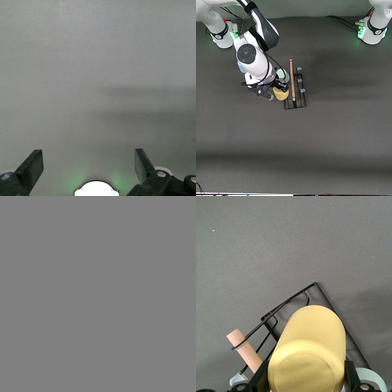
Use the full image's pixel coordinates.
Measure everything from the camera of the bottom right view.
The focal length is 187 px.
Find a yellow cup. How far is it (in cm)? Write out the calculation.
Location: (307, 358)
Endpoints: (271, 355), (344, 361)
Span in the image = √((344 − 271)² + (361 − 355)²) = 73 px
True span ≈ 5.5 cm
Distance = focal length × true span ÷ span in the image = 187 × 5.5 ÷ 73 = 14.1 cm
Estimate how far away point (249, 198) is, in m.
0.314
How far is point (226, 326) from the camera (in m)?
0.389
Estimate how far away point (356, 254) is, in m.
0.315
